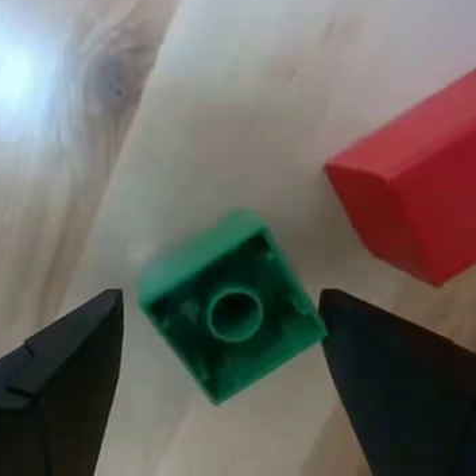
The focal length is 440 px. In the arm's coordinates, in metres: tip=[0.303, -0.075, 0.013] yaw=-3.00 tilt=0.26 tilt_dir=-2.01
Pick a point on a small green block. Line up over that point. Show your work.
Small green block: at (231, 308)
Where the gripper would land: (218, 313)
Gap right in the picture ≈ 0.001 m
Gap up in the picture ≈ 0.003 m
Picture right, in the arm's axes = (cos(yaw), sin(yaw)) = (cos(-3.00), sin(-3.00)) = (-0.990, -0.141)
Picture up, in the arm's axes = (-sin(yaw), cos(yaw)) = (0.141, -0.990)
Move = gap right × picture right + gap up × picture up = 0.001 × (-0.990, -0.141) + 0.003 × (0.141, -0.990) = (-0.001, -0.003) m
Target = tip + move = (0.303, -0.075) + (-0.001, -0.003) = (0.302, -0.078) m
Distance to move = √((-0.001)² + (-0.003)²) = 0.003 m
Lined up already (within 0.02 m)? 0.003 < 0.02, so yes
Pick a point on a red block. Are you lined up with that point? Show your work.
Red block: at (472, 144)
Where the gripper would land: (218, 313)
Gap right in the picture ≈ 0.047 m
Gap up in the picture ≈ 0.040 m
Picture right, in the arm's axes = (cos(yaw), sin(yaw)) = (cos(-3.00), sin(-3.00)) = (-0.990, -0.141)
Picture up, in the arm's axes = (-sin(yaw), cos(yaw)) = (0.141, -0.990)
Move = gap right × picture right + gap up × picture up = 0.047 × (-0.990, -0.141) + 0.040 × (0.141, -0.990) = (-0.041, -0.046) m
Target = tip + move = (0.303, -0.075) + (-0.041, -0.046) = (0.262, -0.121) m
Distance to move = √((-0.041)² + (-0.046)²) = 0.062 m
Lined up (within 0.02 m)? 0.062 ≥ 0.02, so no
